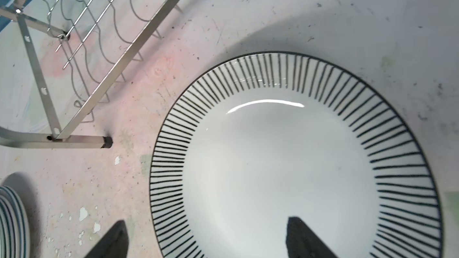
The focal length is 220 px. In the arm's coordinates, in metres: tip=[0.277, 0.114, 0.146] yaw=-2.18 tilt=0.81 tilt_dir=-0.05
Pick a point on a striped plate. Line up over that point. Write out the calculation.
Striped plate: pixel (292, 170)
Going straight down, the gripper lands at: (267, 188)
Error right in the image ≈ 0.023 m
Error up in the image ≈ 0.015 m
Image right, in the arm's axes = (cos(yaw), sin(yaw)) = (cos(-2.18), sin(-2.18)) = (-0.572, -0.820)
Image up, in the arm's axes = (-sin(yaw), cos(yaw)) = (0.820, -0.572)
Move = error right * image right + error up * image up = 0.023 * (-0.572, -0.820) + 0.015 * (0.820, -0.572) = (-0.001, -0.027) m
New position = tip + move = (0.277, 0.114) + (-0.001, -0.027) = (0.276, 0.087) m
Distance to move = sqrt((-0.001)^2 + (-0.027)^2) = 0.027 m
Already lined up (within 0.02 m)? 0.027 >= 0.02, so no
